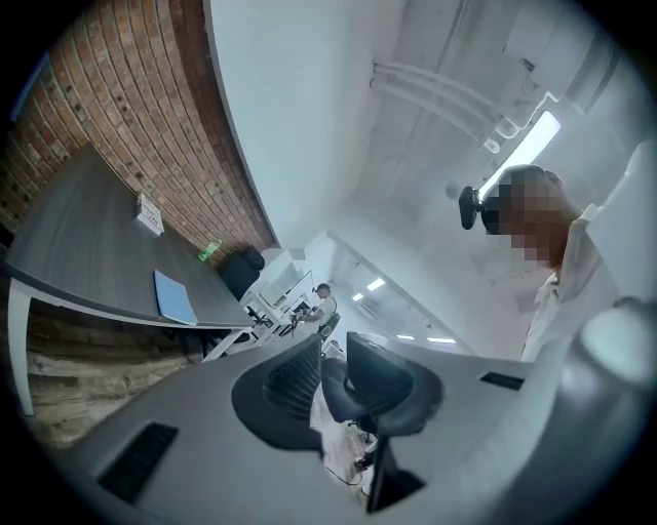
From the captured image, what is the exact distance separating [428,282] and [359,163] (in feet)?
6.570

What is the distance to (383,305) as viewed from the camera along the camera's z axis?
4.988 metres

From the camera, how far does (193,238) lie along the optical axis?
98.1cm

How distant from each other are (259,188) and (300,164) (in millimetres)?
430

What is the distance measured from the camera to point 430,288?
79.14 inches

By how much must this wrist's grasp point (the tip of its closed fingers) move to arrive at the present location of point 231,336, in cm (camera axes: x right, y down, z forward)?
(-69.7, 49.2, 79.6)

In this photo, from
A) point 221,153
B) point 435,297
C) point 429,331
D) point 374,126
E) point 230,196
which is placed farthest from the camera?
point 429,331

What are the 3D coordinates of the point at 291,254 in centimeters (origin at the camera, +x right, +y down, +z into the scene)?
(-56.2, -5.5, 216.1)

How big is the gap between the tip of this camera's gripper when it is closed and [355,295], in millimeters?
5909

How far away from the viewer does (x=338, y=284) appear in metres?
6.082

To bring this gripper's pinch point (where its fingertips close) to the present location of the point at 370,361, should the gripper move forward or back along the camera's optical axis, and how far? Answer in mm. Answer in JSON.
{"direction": "back", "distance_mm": 30}

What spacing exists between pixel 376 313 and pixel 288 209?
5.165 m

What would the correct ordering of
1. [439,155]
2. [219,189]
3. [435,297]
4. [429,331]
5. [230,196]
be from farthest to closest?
[429,331]
[435,297]
[439,155]
[230,196]
[219,189]

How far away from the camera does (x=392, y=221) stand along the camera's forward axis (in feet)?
7.910

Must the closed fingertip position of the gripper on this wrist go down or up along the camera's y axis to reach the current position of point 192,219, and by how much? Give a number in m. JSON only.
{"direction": "up", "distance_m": 0.335}

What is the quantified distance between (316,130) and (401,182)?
146.1cm

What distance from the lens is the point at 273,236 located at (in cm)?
177.1

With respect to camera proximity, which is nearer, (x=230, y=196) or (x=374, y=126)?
(x=230, y=196)

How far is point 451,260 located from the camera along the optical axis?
86.30 inches

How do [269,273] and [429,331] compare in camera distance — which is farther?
[429,331]

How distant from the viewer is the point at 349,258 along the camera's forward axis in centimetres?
432.1

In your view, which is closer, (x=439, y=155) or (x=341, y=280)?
(x=439, y=155)

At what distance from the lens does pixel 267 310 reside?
1.848 meters

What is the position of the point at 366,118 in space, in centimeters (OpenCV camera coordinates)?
(40.9, -159.0, 137.7)

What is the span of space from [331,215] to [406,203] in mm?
1195

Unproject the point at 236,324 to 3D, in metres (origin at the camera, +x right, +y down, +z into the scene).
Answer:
(-0.517, 0.364, 0.742)

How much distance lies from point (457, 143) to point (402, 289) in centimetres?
189.8
